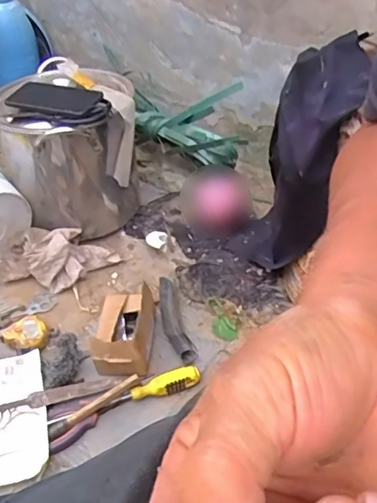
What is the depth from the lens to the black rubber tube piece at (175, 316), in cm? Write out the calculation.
Opposite edges: (160, 277), (189, 364)
Physical size across the view ≈ 15.9 cm
Size in the image = √((189 − 160)² + (364 − 277)²) = 92 px
Focal length ≈ 520 px
Depth = focal length × physical size ÷ size in the image = 520 × 15.9 ÷ 92 = 89.9 cm
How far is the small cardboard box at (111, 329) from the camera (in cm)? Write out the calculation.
Opposite edges: (143, 281), (137, 374)
Physical size across the view ≈ 14.8 cm
Size in the image = √((143 − 137)² + (374 − 281)²) = 93 px
Depth = focal length × physical size ÷ size in the image = 520 × 14.8 ÷ 93 = 82.8 cm
